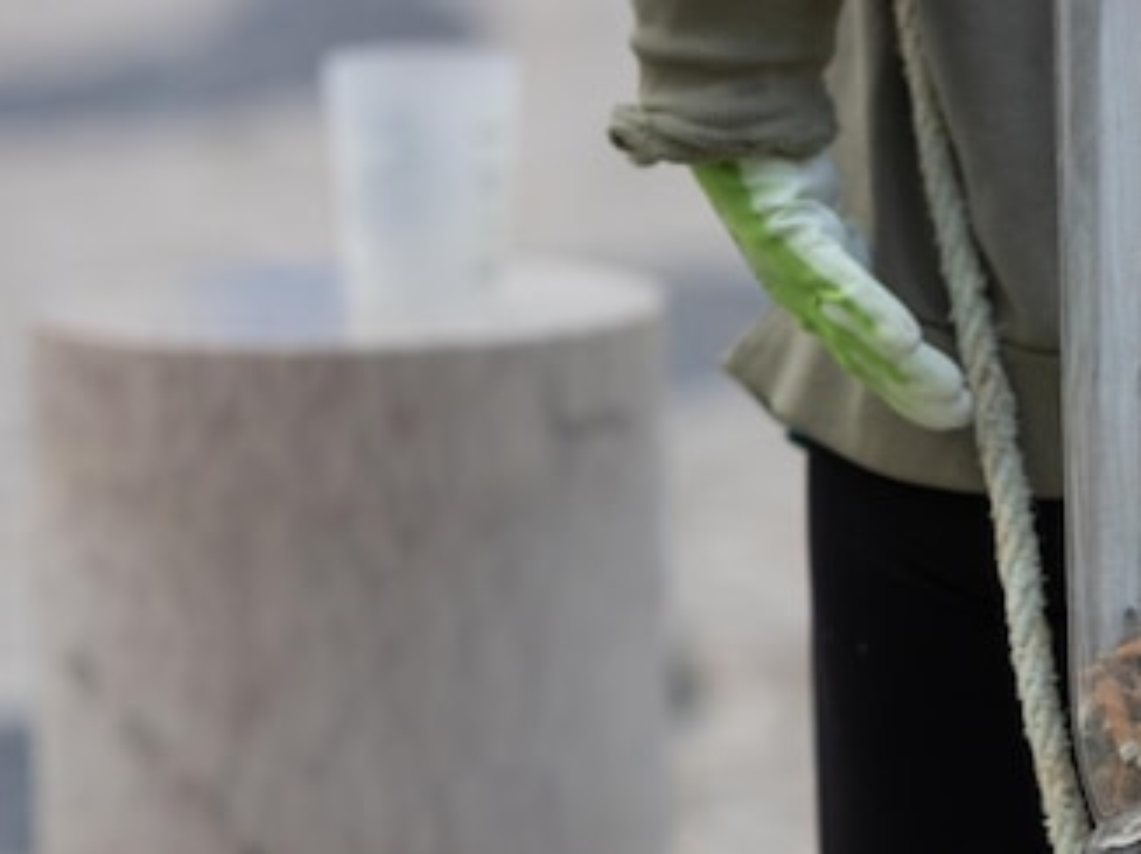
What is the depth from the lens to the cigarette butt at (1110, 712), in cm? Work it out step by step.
Edge pixels: (1100, 677), (1125, 745)
True size across the view ≈ 3.0 cm
Size in pixels = sqrt((1125 - 1100)^2 + (745 - 677)^2) = 72 px
Focal length ≈ 11900 px
Distance = focal length * true size / size in pixels = 11900 * 3.0 / 72 = 495.8 cm
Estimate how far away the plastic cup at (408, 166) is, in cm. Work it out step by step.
Edge pixels: (418, 43), (418, 314)
True size across the view ≈ 13.8 cm
Size in pixels = 314 - 43 = 271 px
Distance = focal length * true size / size in pixels = 11900 * 13.8 / 271 = 606.0 cm
